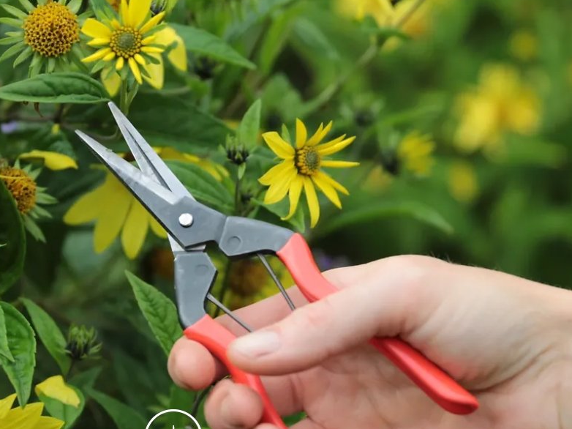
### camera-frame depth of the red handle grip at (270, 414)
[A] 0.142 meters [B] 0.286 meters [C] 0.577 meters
[C] 0.577 meters

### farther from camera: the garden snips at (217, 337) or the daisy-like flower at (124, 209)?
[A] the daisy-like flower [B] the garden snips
[A] the daisy-like flower

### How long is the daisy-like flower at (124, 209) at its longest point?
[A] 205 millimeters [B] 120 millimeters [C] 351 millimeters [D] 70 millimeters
[D] 70 millimeters

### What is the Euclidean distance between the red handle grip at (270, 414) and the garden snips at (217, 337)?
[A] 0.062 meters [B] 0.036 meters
[B] 0.036 meters

